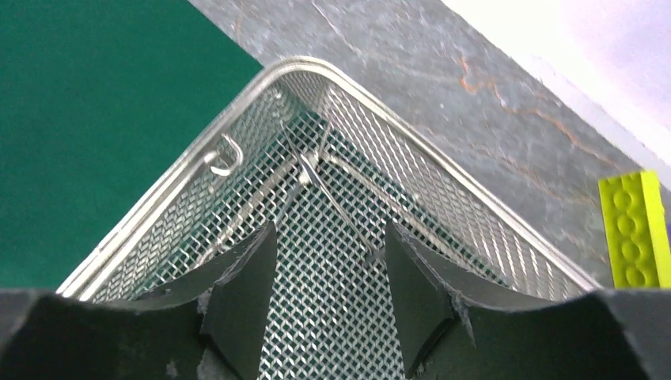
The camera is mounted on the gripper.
I want to know the distance between the gripper fingertips and the yellow-green studded plastic block. Report lengths in centimetres. about 20 centimetres
